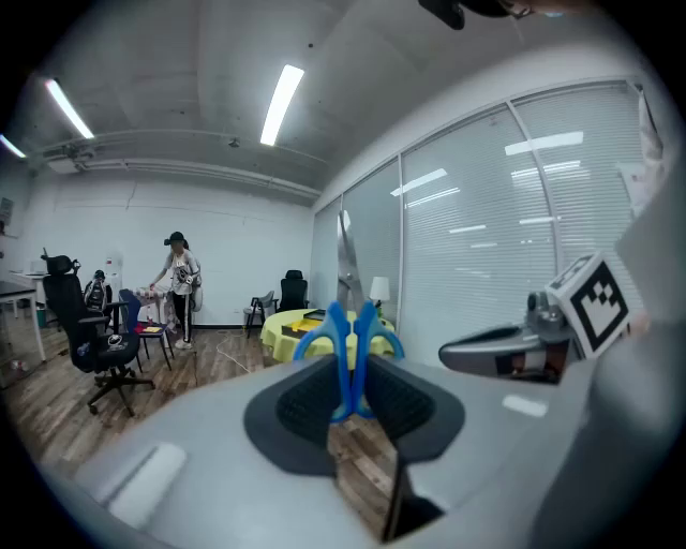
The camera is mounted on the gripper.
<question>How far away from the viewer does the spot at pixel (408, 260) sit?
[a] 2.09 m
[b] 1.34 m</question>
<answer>b</answer>
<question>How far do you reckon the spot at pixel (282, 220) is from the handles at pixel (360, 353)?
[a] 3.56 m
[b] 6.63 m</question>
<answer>a</answer>
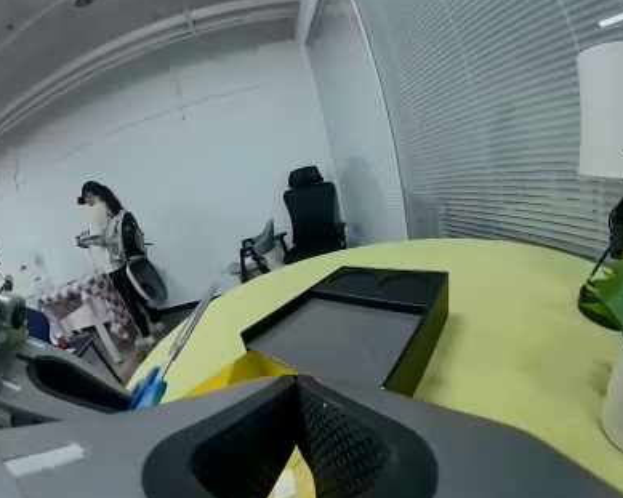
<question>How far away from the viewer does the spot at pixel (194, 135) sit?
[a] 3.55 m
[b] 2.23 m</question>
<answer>b</answer>
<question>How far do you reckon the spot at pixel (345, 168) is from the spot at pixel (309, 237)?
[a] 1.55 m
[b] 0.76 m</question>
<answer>b</answer>
